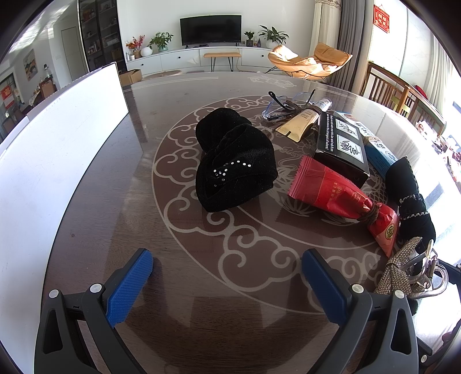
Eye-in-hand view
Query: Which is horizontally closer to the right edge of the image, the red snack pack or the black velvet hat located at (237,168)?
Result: The red snack pack
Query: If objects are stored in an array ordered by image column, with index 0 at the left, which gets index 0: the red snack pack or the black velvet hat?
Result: The black velvet hat
